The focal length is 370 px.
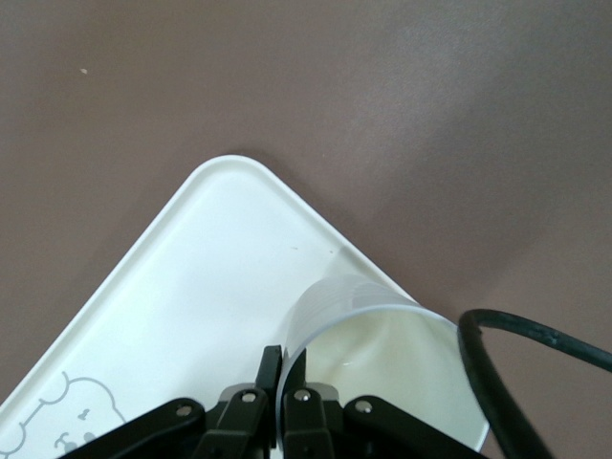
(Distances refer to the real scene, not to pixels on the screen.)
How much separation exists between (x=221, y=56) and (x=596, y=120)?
0.226 meters

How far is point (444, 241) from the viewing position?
22.6 centimetres

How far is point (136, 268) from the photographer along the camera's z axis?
238 millimetres

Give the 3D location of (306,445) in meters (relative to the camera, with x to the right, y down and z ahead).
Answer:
(0.000, 0.051, 0.087)

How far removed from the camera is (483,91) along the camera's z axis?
0.713 feet

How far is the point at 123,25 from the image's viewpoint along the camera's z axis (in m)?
0.232

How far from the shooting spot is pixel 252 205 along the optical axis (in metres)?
0.230

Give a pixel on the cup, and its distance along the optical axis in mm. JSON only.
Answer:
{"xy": [382, 363], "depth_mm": 197}

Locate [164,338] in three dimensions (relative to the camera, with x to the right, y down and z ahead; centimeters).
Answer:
(-9.5, 7.2, 24.4)

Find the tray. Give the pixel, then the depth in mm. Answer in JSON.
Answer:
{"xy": [192, 288], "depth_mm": 239}

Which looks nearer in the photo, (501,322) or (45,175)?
(501,322)

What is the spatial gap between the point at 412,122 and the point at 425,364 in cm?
13.7

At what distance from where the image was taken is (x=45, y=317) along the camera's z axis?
0.254 m

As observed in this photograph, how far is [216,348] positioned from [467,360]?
16.3cm

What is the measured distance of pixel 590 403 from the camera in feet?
0.740

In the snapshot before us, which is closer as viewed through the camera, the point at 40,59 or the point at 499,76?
the point at 499,76

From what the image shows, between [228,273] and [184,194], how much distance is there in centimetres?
5.6

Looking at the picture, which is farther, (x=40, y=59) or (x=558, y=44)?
(x=40, y=59)

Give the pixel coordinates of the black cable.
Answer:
(494, 399)

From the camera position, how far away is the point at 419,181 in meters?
0.225
